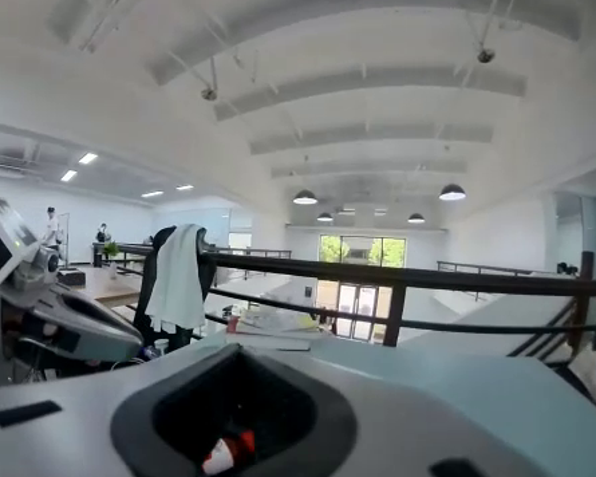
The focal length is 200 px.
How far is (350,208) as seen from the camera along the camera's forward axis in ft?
23.033

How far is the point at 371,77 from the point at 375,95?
484 mm

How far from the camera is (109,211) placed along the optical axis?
4535 millimetres

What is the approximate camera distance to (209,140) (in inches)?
148.22

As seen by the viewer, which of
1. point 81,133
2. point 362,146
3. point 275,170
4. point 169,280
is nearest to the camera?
point 169,280

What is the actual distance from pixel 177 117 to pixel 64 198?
4402 mm

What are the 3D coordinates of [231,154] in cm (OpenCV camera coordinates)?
(-151.6, -201.4, 444.4)

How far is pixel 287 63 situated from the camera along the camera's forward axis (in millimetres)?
2677

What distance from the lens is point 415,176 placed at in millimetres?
5978

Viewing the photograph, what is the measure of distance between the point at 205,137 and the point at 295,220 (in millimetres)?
4350

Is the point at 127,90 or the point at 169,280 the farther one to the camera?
the point at 127,90

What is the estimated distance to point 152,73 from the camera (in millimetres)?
2165

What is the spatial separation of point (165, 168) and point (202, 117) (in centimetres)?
150.6

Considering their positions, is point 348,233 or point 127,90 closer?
point 127,90

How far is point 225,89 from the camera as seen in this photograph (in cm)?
306.2

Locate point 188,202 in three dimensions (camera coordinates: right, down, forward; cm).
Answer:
(-347.3, -119.3, 583.1)

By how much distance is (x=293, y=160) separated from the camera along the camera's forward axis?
18.856 feet

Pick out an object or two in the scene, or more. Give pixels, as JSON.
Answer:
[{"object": "bottle", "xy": [227, 449]}]
